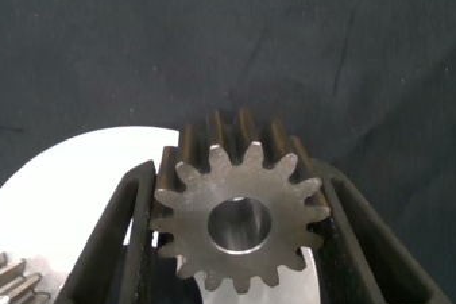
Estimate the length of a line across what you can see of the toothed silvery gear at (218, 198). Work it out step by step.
Physical span ≈ 3.9 cm
Edges: (157, 191), (328, 213)
Apparent span = √((328 - 157)² + (213 - 191)²) = 172 px
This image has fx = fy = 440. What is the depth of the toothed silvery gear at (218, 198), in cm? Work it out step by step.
Depth = focal length × physical span / apparent span = 440 × 3.9 / 172 = 10.0 cm
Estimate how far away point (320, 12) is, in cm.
16.0
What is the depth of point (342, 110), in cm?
16.2
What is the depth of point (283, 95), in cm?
16.3
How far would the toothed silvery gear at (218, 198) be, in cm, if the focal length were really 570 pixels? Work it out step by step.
Depth = focal length × physical span / apparent span = 570 × 3.9 / 172 = 12.9 cm
